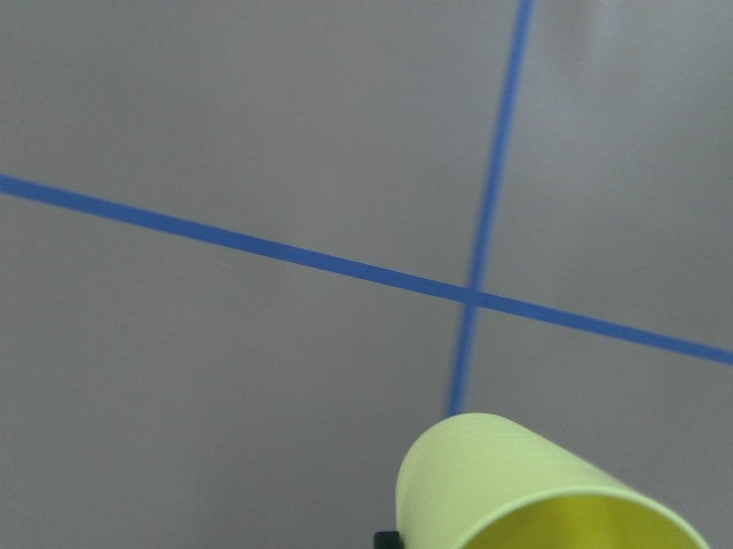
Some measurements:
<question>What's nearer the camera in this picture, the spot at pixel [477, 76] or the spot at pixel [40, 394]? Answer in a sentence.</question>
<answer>Comparing the spot at pixel [477, 76] and the spot at pixel [40, 394], the smaller distance from the camera belongs to the spot at pixel [40, 394].</answer>
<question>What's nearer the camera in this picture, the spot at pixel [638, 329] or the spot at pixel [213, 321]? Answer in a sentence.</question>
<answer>Comparing the spot at pixel [638, 329] and the spot at pixel [213, 321], the smaller distance from the camera belongs to the spot at pixel [213, 321].</answer>
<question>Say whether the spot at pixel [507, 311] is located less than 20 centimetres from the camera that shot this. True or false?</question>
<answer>false</answer>
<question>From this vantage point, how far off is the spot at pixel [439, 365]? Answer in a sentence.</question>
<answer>The spot at pixel [439, 365] has a depth from the camera of 35.2 centimetres.</answer>
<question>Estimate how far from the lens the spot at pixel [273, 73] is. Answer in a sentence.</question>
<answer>The distance between the lens and the spot at pixel [273, 73] is 33.3 centimetres.</answer>
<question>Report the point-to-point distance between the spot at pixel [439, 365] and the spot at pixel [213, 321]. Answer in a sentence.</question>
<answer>The actual distance between the spot at pixel [439, 365] and the spot at pixel [213, 321] is close to 14.7 centimetres.</answer>
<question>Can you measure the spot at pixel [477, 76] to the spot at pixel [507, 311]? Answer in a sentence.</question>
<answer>The vector from the spot at pixel [477, 76] to the spot at pixel [507, 311] has a length of 16.1 centimetres.</answer>
